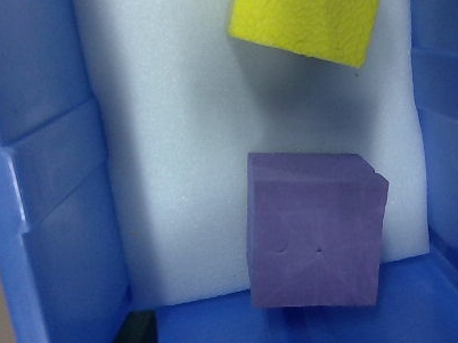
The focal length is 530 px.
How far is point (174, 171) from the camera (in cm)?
27.7
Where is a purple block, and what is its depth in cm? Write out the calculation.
Pixel: (316, 227)
Edge pixels: (247, 230), (382, 230)
Apparent size = 382 - 247 = 135 px
Real size: about 6.0 cm
Distance from the camera = focal length * real size / apparent size = 530 * 6.0 / 135 = 23.6 cm
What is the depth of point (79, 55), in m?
0.258
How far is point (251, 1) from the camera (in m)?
0.211
